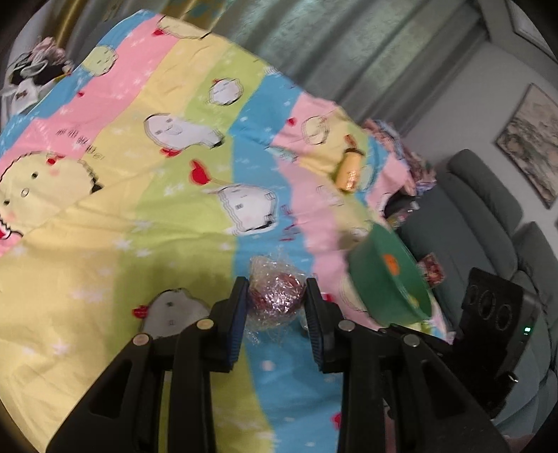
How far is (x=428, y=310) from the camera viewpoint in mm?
315

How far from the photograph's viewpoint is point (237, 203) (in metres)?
0.291

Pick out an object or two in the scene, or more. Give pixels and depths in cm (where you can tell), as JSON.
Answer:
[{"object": "film-covered fruit", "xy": [276, 297]}, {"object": "grey sofa", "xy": [491, 210]}, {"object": "green bowl", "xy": [388, 277], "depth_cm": 27.0}]

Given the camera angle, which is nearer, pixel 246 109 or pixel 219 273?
pixel 219 273

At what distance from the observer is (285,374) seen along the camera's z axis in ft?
0.573

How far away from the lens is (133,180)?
19.7 centimetres

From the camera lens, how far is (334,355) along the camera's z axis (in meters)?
0.069

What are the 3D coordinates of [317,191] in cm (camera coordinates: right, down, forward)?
(9.4, -8.5, 52.3)

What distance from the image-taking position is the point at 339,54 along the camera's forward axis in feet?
2.645

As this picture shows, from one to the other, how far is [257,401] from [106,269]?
17.1 cm

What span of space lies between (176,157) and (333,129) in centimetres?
51.5

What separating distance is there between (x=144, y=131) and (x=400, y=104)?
1.520 m

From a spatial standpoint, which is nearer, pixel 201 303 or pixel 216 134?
pixel 201 303

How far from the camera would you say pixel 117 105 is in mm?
283

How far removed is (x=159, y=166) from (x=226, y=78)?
1.120 ft

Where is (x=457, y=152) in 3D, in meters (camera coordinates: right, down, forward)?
(1.182, -0.496, 1.015)

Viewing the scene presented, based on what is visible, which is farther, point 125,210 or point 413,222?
point 413,222

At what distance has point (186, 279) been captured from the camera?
0.189 metres
